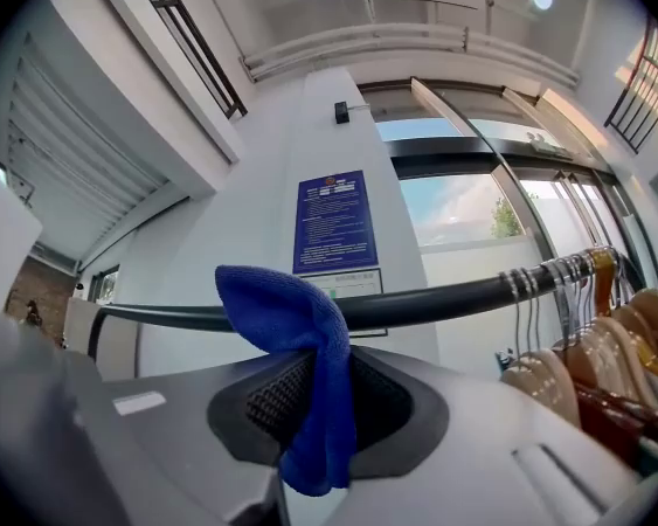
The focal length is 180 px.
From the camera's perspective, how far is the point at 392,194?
2.101 feet

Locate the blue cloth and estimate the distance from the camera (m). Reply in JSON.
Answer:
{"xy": [327, 372], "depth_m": 0.095}

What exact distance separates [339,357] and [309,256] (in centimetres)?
54.2

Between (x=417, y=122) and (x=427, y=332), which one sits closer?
(x=427, y=332)

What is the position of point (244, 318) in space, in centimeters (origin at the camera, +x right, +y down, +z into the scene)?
(-5.6, 3.7, 10.9)

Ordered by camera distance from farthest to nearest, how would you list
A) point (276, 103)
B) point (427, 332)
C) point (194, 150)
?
1. point (276, 103)
2. point (194, 150)
3. point (427, 332)

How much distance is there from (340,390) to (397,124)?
2.171 meters

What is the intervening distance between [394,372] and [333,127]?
47.92 inches

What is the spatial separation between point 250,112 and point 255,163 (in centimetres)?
114.8

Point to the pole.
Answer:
[454,299]

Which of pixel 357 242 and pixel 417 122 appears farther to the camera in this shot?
pixel 417 122

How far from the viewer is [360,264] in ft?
1.862

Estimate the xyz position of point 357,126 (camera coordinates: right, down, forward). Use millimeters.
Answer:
(159, -800, 876)

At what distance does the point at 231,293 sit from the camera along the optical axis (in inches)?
4.27

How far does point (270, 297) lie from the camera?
108mm

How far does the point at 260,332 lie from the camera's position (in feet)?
0.355

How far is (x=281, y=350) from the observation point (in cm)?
10.4

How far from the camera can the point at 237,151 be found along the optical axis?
3.433 ft

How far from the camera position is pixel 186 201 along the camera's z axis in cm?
109.8
